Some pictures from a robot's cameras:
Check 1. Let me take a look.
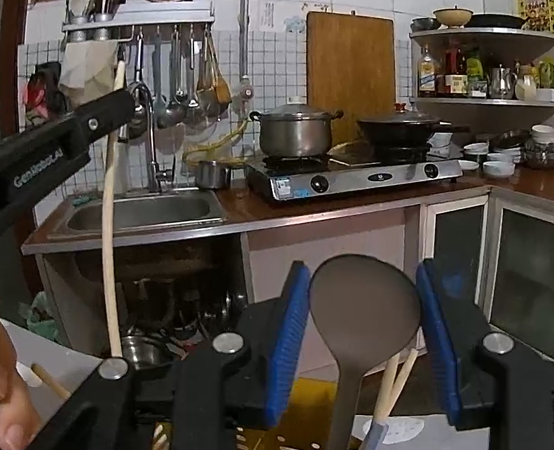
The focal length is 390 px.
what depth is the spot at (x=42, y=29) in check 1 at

~120.0 cm

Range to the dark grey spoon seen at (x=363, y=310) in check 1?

~11.9 cm

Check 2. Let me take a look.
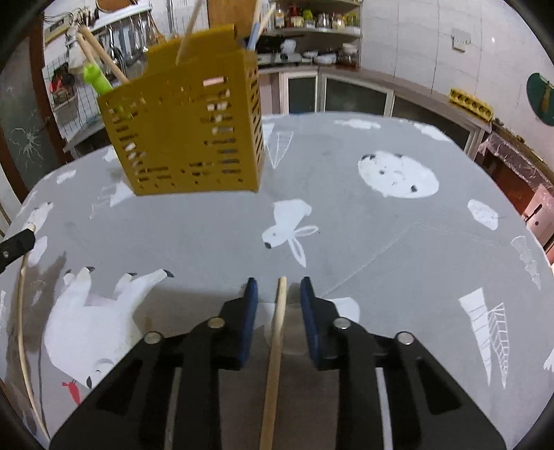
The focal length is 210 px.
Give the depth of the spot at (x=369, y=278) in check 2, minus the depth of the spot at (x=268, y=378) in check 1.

6.1 cm

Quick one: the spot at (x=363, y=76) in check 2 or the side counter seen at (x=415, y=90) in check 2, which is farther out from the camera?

The spot at (x=363, y=76) in check 2

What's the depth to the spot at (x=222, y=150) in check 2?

~17.4 cm

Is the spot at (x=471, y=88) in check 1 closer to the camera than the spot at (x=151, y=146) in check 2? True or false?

False

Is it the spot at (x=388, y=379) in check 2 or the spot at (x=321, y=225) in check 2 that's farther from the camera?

The spot at (x=321, y=225) in check 2

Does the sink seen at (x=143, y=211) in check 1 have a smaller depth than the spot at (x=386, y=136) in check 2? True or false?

False

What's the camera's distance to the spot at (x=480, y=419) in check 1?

~6.1 cm

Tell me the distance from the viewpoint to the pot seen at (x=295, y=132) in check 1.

~122.1 cm

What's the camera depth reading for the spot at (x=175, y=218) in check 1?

~111.0 cm

